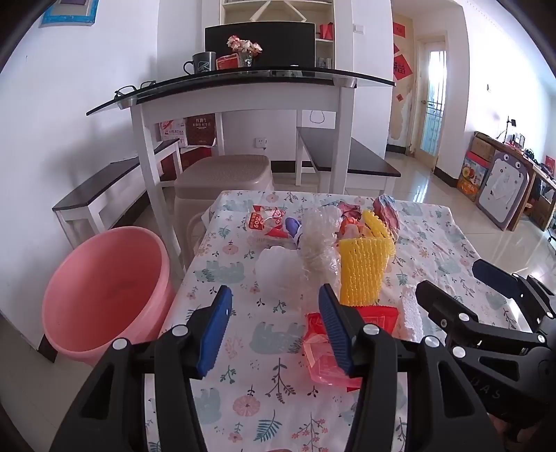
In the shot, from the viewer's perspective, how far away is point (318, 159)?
2.439ft

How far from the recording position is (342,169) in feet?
1.95

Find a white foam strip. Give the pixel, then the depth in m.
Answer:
[410,313], 0.202 m

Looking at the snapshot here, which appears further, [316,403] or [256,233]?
[256,233]

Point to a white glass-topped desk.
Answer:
(243, 100)

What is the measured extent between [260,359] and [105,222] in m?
1.29

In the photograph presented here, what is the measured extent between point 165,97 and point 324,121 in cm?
131.0

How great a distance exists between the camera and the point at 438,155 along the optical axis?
76.27 inches

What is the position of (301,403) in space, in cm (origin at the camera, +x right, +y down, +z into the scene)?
(2.1, 14.5, 14.3)

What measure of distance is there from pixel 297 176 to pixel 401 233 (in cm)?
133.8

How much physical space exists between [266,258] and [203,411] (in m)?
0.17

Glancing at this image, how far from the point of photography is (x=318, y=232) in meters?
0.20

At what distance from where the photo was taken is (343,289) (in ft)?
0.70

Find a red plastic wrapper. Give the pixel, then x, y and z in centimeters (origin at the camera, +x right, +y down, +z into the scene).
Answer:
(318, 350), at (3.4, 9.5, 15.7)

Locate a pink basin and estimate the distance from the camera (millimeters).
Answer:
(104, 296), 291 millimeters

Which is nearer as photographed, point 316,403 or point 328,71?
point 316,403

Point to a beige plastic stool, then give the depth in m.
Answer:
(222,180), 0.539 m

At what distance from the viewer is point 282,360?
0.593 feet

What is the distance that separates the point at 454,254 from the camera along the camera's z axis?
11.49 inches

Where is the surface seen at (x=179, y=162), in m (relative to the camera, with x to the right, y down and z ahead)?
(-0.677, -0.511, 1.315)

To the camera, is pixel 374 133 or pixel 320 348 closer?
pixel 320 348

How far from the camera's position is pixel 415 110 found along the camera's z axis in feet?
7.18

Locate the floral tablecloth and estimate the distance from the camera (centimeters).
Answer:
[243,399], 14.6 centimeters
